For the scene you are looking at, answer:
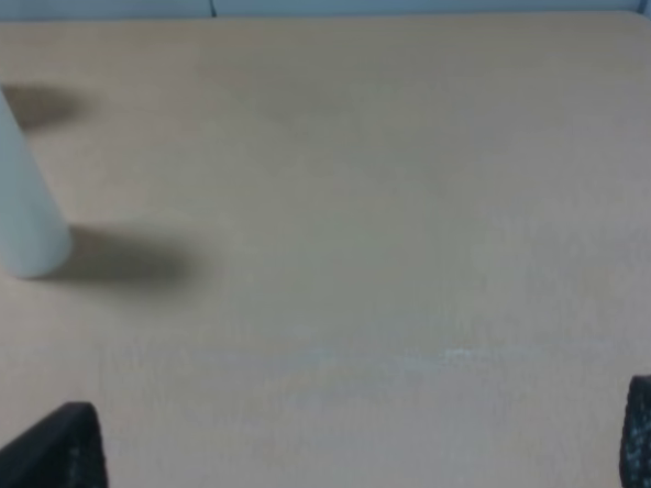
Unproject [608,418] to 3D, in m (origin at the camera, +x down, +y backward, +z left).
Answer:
(0.096, -0.367, -0.156)

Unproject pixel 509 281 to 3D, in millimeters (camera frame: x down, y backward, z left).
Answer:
(25, -434, -121)

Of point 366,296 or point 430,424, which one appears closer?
point 430,424

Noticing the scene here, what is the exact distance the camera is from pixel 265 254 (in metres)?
0.455

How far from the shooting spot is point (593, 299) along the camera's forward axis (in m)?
0.423

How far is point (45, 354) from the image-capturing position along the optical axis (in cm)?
40.5

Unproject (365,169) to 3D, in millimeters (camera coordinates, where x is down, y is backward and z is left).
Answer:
(-57, -511, -31)

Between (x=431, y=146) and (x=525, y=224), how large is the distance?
10.4 cm

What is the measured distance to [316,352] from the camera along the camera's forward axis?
1.314 ft

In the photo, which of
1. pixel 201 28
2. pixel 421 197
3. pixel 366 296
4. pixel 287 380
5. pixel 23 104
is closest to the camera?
pixel 287 380

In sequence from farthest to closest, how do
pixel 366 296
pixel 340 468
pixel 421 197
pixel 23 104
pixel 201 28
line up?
pixel 201 28 → pixel 23 104 → pixel 421 197 → pixel 366 296 → pixel 340 468

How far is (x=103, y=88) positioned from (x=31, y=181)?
213 millimetres

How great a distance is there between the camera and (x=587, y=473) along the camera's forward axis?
346 millimetres

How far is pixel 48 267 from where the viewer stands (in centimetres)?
44.4

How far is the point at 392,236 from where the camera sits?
463 mm

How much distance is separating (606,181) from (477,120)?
113 millimetres

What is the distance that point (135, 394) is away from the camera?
1.264ft

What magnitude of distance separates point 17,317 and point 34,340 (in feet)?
0.078

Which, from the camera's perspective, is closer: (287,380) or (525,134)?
(287,380)

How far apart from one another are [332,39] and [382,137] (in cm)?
15.5

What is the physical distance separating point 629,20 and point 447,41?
7.17 inches

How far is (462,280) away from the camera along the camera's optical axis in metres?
0.435

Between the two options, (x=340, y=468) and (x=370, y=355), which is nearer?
(x=340, y=468)
